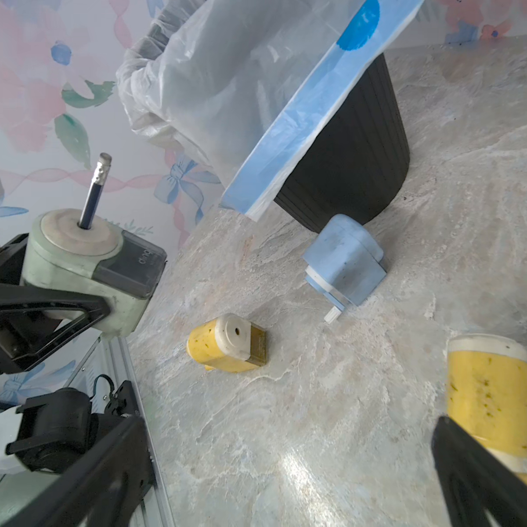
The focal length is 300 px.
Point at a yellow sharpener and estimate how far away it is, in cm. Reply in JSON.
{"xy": [225, 344], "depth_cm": 33.8}
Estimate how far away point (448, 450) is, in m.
0.085
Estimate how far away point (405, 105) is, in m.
0.437
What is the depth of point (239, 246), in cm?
53.3
